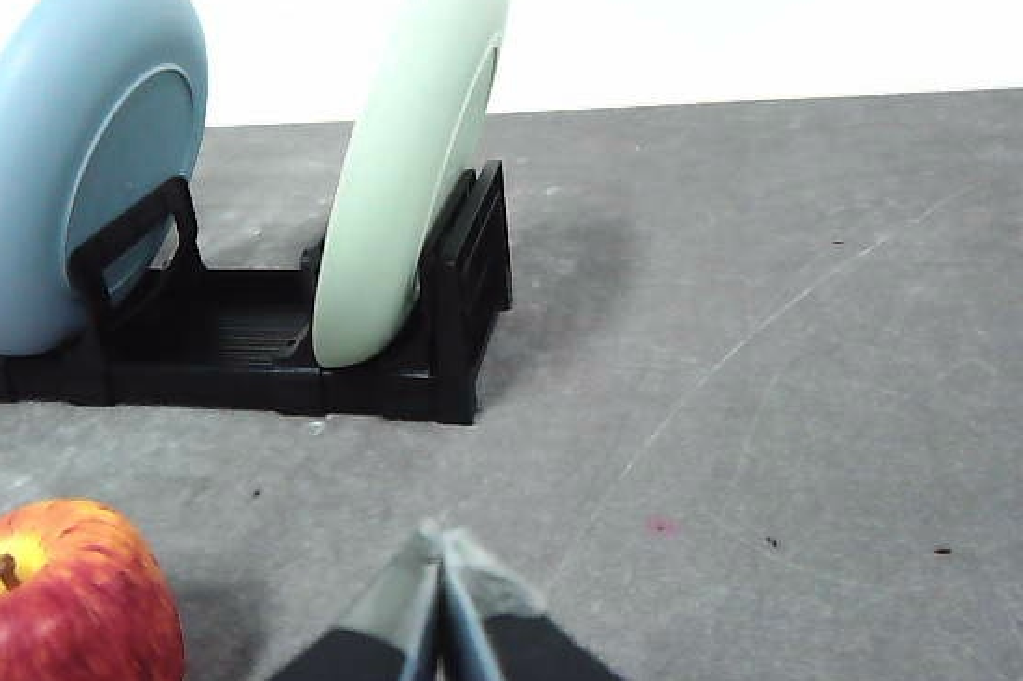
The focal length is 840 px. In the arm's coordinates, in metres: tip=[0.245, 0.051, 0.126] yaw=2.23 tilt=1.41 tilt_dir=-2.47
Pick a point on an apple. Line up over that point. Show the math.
Apple: pixel (45, 613)
Spot straight below the gripper: below the image
Gap right in the image ≈ -0.104 m
Gap up in the image ≈ 0.054 m
Image right, in the arm's axes = (cos(yaw), sin(yaw)) = (cos(2.23), sin(2.23)) = (-0.612, 0.790)
Image up, in the arm's axes = (-sin(yaw), cos(yaw)) = (-0.790, -0.612)
Move = gap right * image right + gap up * image up = -0.104 * (-0.612, 0.790) + 0.054 * (-0.790, -0.612) = (0.021, -0.115) m
Goal = tip + move = (0.245, 0.051) + (0.021, -0.115) = (0.266, -0.064) m
Length of the move = sqrt(0.021^2 + (-0.115)^2) = 0.117 m
Lined up to begin with (within 0.02 m)? 0.117 >= 0.02, so no
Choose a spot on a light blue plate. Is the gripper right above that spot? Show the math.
Light blue plate: pixel (86, 112)
Spot straight below the gripper: below the image
Gap right in the image ≈ -0.138 m
Gap up in the image ≈ 0.241 m
Image right, in the arm's axes = (cos(yaw), sin(yaw)) = (cos(2.23), sin(2.23)) = (-0.612, 0.790)
Image up, in the arm's axes = (-sin(yaw), cos(yaw)) = (-0.790, -0.612)
Move = gap right * image right + gap up * image up = -0.138 * (-0.612, 0.790) + 0.241 * (-0.790, -0.612) = (-0.106, -0.257) m
Goal = tip + move = (0.245, 0.051) + (-0.106, -0.257) = (0.139, -0.206) m
Length of the move = sqrt((-0.106)^2 + (-0.257)^2) = 0.278 m
Lined up (within 0.02 m)? 0.278 >= 0.02, so no
